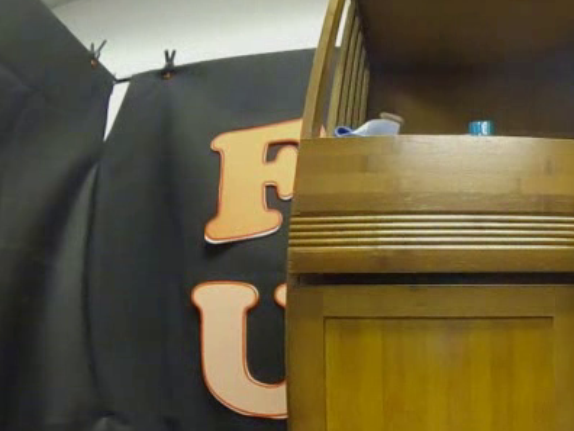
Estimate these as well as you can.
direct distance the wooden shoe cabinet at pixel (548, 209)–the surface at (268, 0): 191.2 cm
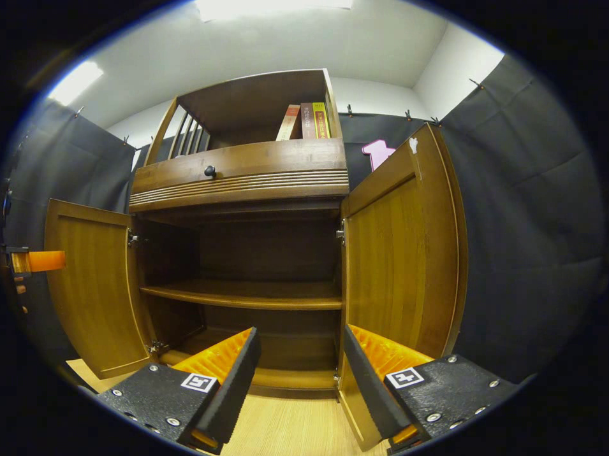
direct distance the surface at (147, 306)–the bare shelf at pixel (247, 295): 33.7 cm
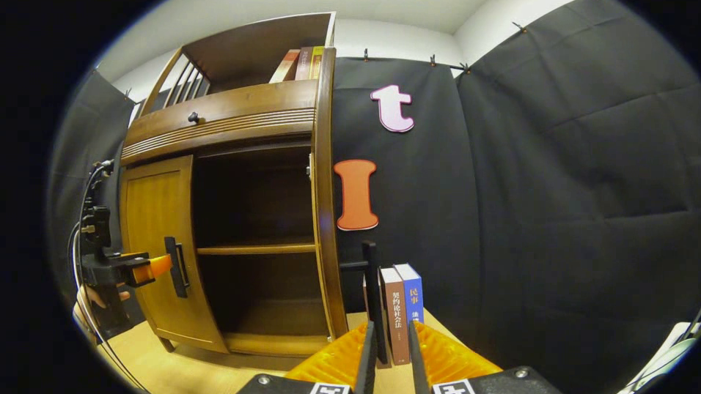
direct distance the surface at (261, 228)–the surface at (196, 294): 43.0 cm
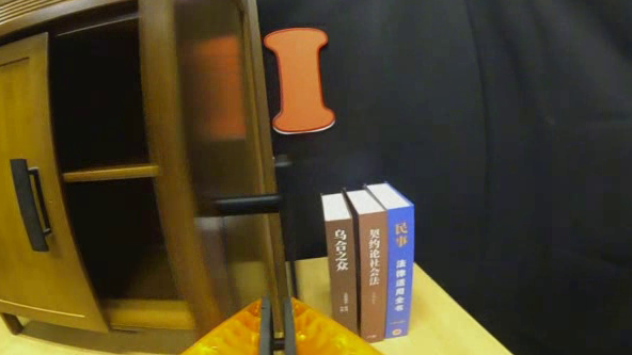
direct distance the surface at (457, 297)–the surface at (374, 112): 74.7 cm
